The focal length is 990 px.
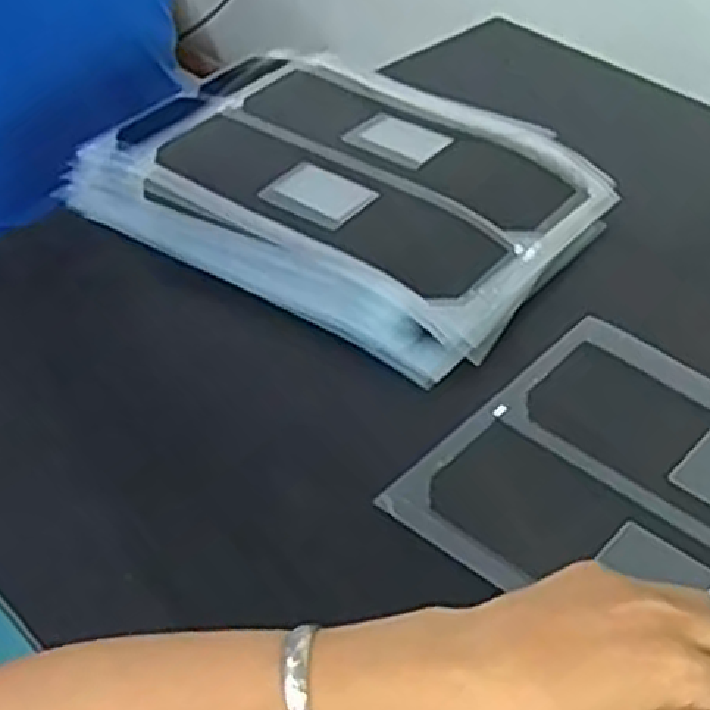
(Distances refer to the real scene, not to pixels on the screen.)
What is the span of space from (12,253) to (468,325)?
30.3 centimetres

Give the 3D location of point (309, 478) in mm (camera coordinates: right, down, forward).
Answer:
(-25, 67, 532)

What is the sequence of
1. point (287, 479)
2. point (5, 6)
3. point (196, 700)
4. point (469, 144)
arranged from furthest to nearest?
point (5, 6) > point (469, 144) > point (287, 479) > point (196, 700)

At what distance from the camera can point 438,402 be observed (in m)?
0.584

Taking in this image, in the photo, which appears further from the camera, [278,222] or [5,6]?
[5,6]

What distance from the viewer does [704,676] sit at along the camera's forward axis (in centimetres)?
37.6

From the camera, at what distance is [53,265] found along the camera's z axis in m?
0.656

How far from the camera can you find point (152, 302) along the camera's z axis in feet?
2.095

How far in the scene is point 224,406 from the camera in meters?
0.565

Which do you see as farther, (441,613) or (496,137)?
(496,137)

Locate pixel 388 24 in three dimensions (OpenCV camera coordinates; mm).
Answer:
(53, -509, 1556)

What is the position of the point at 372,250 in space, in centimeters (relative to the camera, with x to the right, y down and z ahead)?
(1.1, -6.7, 64.4)

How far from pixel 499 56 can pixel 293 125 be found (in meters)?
0.277

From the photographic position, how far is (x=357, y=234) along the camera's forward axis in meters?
0.651

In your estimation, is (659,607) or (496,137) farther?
(496,137)

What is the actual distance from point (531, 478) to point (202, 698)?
0.233 metres

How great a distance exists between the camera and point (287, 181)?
677mm

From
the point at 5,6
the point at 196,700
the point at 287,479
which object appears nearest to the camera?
the point at 196,700

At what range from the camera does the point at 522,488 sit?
0.535 metres

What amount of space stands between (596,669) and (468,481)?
175 millimetres

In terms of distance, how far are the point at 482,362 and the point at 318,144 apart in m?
0.213

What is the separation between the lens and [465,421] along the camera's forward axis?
0.572m

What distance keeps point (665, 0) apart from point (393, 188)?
94.1 cm
